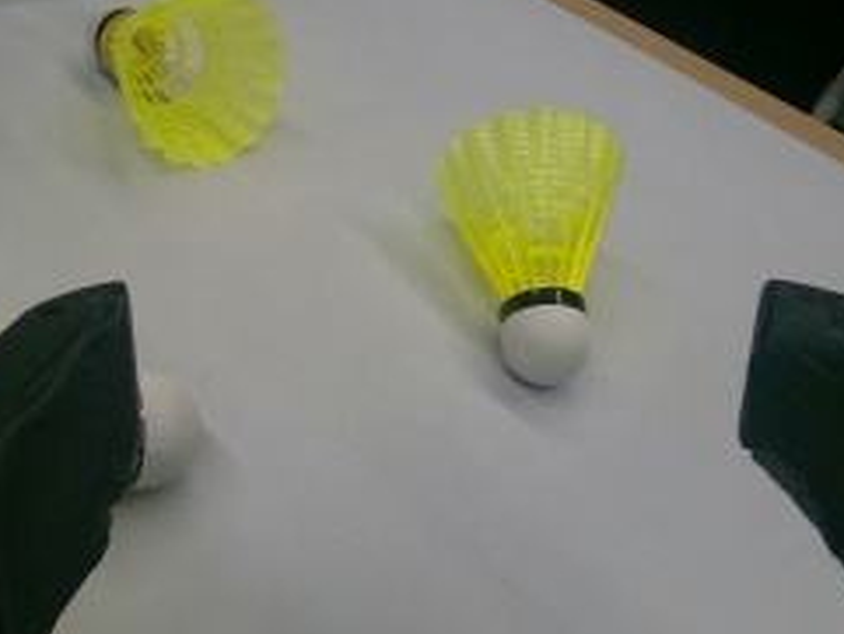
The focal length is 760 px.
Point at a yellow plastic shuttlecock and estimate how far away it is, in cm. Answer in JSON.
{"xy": [530, 162], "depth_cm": 23.7}
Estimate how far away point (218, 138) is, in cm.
28.2
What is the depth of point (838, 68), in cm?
150.2
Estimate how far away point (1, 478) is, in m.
0.06
